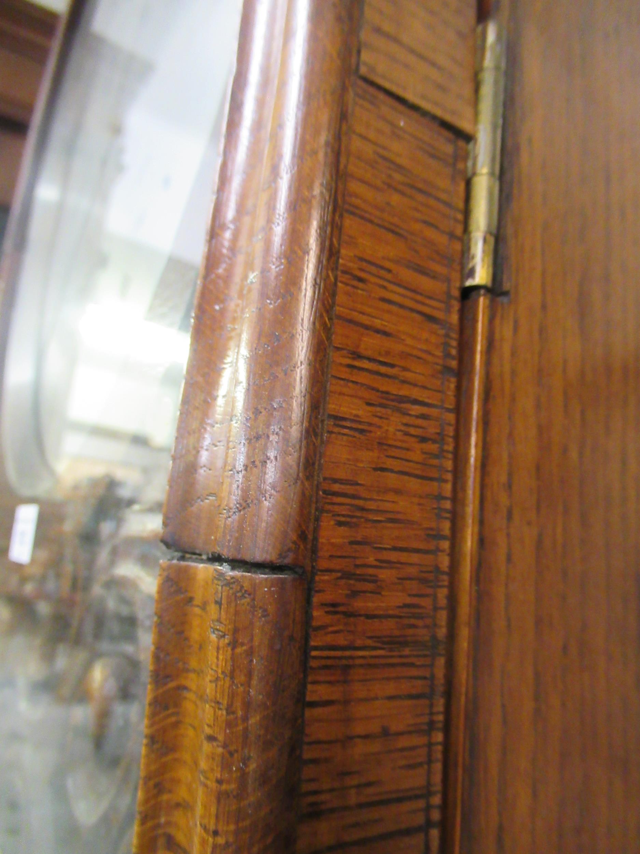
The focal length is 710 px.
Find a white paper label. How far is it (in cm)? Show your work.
Location: (23, 533)
Opposite edges: (18, 563), (28, 504)
Size in the image = √((28 − 18)² + (563 − 504)²) = 60 px
Physical size ≈ 3.5 cm
Depth = focal length × physical size / size in the image = 710 × 3.5 / 60 = 41.4 cm
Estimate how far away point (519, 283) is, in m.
0.229
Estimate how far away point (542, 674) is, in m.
0.207
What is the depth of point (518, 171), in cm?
23.6
